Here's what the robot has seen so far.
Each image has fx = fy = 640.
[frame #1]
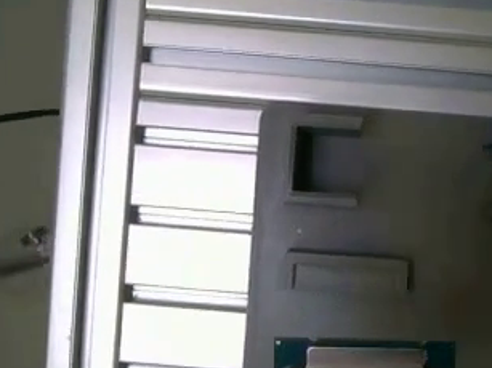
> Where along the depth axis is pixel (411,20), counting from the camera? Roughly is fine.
about 31 cm
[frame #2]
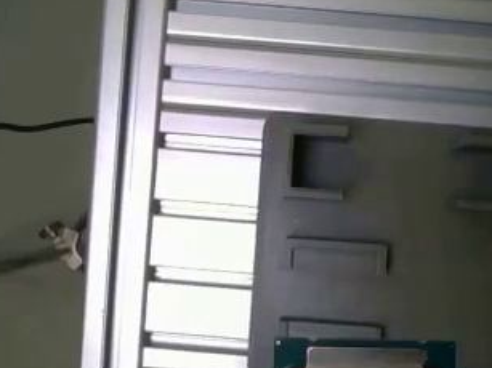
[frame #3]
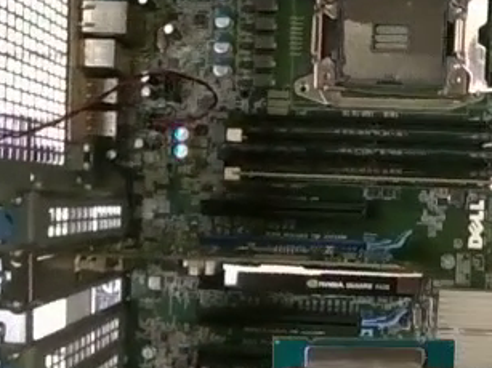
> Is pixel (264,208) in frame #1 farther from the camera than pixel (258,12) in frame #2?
no
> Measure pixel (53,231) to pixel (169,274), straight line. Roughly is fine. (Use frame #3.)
about 10 cm
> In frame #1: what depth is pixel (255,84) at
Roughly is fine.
about 32 cm
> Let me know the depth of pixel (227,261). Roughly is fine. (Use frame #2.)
about 38 cm
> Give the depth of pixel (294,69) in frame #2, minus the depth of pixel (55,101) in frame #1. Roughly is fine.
-83 cm
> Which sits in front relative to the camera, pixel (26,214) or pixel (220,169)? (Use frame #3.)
pixel (26,214)
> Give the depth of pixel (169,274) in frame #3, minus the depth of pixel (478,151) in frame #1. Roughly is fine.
6 cm
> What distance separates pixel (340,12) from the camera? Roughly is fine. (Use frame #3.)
about 35 cm
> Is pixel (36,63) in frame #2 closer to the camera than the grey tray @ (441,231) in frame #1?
no
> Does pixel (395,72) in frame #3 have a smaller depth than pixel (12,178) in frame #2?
yes
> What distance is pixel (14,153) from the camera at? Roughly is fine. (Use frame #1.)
about 121 cm
